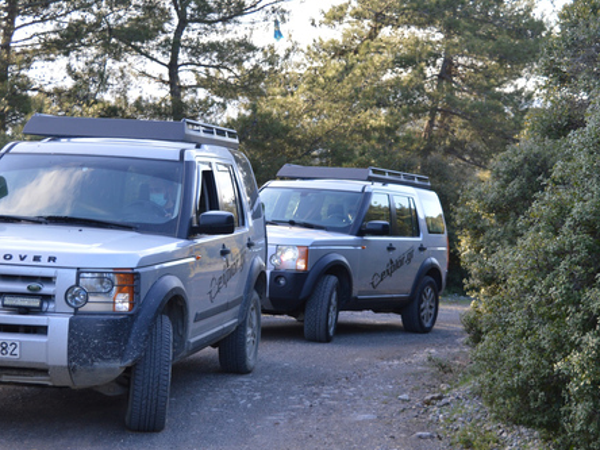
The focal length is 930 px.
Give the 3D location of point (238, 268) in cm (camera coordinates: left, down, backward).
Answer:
(57, 40, -872)

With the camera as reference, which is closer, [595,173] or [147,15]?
[595,173]

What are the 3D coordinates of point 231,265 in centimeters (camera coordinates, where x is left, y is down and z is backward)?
(62, 37, -846)

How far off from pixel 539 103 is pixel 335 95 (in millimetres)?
21720

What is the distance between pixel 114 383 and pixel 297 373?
319 centimetres

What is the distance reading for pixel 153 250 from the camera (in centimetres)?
652

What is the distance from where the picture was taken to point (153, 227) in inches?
284

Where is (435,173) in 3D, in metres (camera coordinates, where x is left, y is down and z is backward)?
(-4.86, -1.83, -33.47)

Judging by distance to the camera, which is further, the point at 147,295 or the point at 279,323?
the point at 279,323

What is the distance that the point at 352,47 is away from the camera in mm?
34546

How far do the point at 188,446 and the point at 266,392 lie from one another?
6.82ft

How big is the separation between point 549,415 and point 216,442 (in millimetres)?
2414

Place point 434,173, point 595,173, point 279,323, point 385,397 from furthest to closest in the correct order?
1. point 434,173
2. point 279,323
3. point 385,397
4. point 595,173

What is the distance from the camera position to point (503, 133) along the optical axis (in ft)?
109

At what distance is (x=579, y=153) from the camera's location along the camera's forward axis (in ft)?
18.3

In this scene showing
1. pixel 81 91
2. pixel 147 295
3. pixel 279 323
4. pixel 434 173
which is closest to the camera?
pixel 147 295

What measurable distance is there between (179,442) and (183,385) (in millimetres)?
1998

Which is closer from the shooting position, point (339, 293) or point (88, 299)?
point (88, 299)

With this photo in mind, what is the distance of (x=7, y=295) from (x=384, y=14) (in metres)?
29.0

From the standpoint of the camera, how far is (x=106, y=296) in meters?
6.15

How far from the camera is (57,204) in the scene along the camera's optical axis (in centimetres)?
725

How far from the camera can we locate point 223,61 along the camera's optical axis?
31.1 m

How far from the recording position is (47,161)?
25.1ft
